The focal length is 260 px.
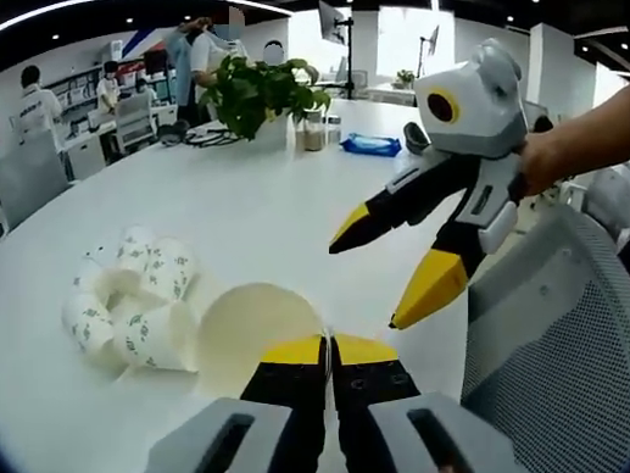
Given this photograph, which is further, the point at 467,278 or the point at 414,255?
the point at 414,255

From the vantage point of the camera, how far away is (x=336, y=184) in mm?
556

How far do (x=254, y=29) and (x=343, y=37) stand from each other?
485.4cm

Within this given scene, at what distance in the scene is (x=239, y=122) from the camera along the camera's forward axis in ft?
2.191

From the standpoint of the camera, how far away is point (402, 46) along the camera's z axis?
13.560ft

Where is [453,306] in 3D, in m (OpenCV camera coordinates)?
(0.174, 0.092, 0.284)

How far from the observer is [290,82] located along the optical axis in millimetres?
622

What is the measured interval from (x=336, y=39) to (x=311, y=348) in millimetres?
2357

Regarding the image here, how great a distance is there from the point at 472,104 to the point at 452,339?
9.55 inches

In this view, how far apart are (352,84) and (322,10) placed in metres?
0.715

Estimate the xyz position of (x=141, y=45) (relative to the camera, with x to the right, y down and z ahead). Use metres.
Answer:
(-3.913, -4.028, 3.483)

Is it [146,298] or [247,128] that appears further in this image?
[247,128]

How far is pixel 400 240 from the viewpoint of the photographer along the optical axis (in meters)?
0.395

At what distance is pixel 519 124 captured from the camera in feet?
0.406

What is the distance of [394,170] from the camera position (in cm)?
62.6

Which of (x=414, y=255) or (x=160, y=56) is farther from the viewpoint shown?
(x=160, y=56)

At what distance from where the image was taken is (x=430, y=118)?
0.166 meters

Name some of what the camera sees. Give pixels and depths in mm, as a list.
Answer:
- white table (246, 209): 480 mm
